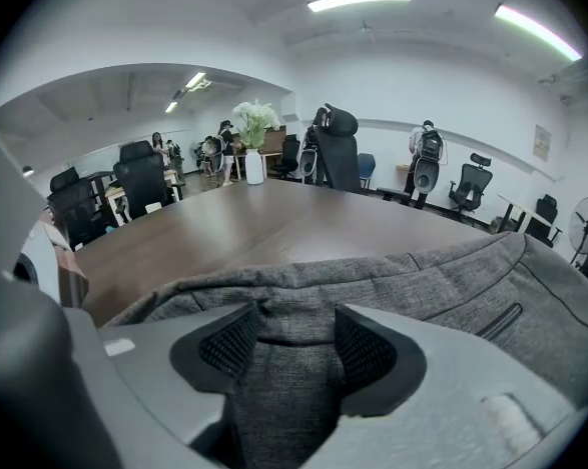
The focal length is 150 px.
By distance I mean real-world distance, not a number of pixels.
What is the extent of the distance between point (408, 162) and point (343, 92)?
177.9cm

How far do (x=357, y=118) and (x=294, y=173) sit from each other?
6.079ft

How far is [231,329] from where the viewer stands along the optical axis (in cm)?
6.9

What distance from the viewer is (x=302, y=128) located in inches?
118.76

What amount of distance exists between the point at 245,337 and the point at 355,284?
0.087m

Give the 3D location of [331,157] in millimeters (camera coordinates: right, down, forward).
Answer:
(195, -406, 733)

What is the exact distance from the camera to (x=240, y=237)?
23.8 cm

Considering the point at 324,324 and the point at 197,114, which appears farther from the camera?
the point at 197,114

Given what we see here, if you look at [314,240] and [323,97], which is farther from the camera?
[323,97]

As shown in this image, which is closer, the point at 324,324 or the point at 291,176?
the point at 324,324

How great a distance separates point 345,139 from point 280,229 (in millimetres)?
891

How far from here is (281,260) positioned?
0.634 ft

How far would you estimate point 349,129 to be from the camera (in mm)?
798

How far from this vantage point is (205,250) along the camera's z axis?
20.8 centimetres

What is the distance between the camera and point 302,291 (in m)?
0.110

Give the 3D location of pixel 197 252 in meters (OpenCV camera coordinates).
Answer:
(-0.143, 0.027, 0.204)

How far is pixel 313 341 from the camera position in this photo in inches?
3.82
